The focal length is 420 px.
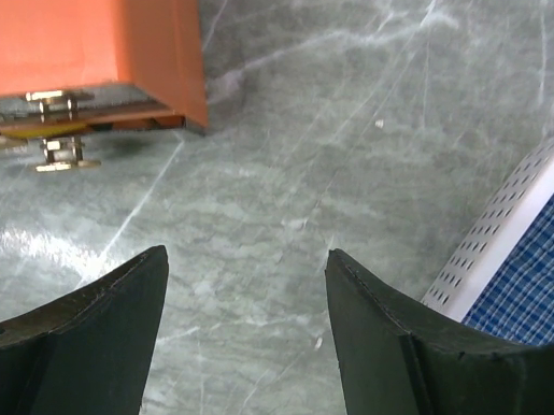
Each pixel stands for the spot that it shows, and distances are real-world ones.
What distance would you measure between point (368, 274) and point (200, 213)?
0.185m

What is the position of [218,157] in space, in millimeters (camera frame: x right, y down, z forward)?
(-39, -33, 282)

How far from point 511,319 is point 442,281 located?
0.040 metres

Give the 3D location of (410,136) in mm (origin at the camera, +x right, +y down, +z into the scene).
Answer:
(87, -47, 280)

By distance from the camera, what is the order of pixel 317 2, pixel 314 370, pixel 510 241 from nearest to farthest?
pixel 510 241 < pixel 317 2 < pixel 314 370

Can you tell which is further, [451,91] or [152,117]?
[451,91]

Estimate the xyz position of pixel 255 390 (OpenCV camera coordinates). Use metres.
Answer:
(-0.015, 0.128, 0.295)

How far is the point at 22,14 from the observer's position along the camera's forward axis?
0.434 feet

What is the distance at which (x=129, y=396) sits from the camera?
10.8cm

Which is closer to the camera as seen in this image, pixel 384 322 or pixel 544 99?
pixel 384 322

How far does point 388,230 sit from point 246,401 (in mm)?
154

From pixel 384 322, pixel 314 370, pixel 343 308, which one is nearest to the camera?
pixel 384 322

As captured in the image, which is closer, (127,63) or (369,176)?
(127,63)

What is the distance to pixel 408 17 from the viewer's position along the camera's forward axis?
0.273m

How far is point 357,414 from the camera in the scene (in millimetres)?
100

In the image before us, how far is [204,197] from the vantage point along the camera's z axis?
285 millimetres

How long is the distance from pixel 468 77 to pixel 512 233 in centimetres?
12.6

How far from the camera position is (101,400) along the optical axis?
0.294 feet

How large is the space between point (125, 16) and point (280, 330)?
0.221 meters

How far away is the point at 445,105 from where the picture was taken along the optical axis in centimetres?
27.8

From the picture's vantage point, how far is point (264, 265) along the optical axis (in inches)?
11.33

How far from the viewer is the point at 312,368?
11.54 inches

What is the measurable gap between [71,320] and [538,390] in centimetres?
7.7
